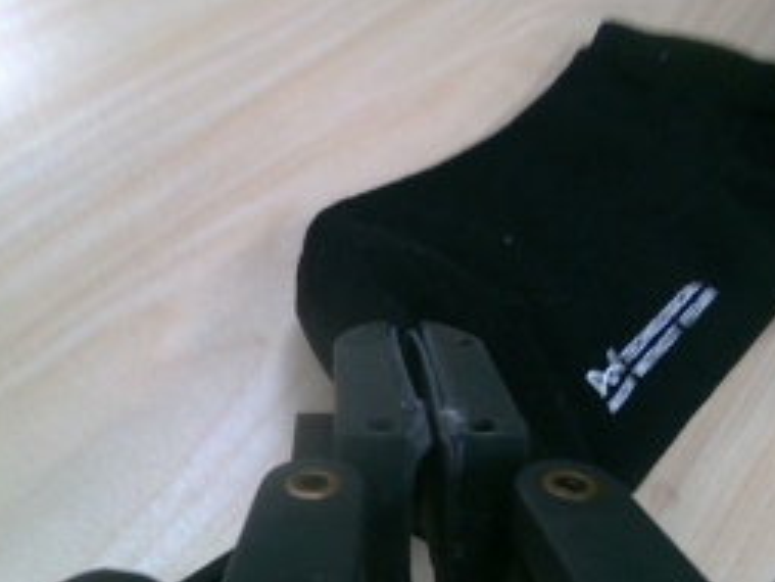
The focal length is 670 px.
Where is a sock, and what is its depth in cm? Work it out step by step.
Pixel: (592, 261)
Edges: (511, 123), (700, 406)
Size in pixels = √((700 - 511)² + (406 - 123)²) = 340 px
Actual size ≈ 9.1 cm
Distance from the camera = focal length · actual size / size in pixels = 670 · 9.1 / 340 = 17.9 cm
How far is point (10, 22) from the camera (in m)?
0.179
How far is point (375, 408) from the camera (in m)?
0.084
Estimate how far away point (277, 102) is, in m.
0.180
